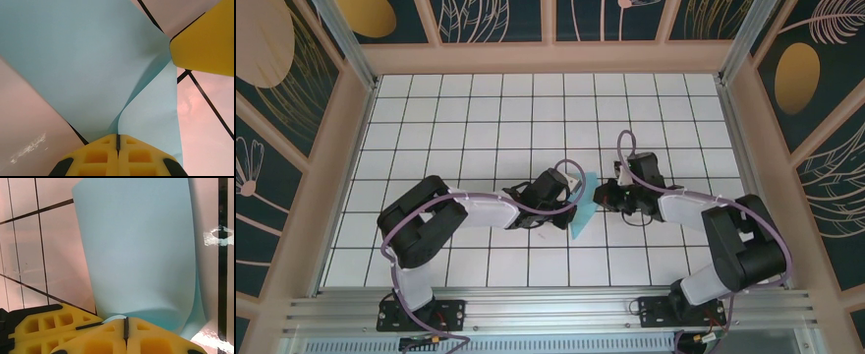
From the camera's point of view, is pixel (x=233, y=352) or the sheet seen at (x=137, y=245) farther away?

The sheet seen at (x=137, y=245).

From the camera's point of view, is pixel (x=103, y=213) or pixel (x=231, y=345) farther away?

Pixel (x=103, y=213).

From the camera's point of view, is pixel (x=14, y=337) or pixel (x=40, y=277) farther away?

Pixel (x=40, y=277).

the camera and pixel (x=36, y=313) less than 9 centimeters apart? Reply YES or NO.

NO

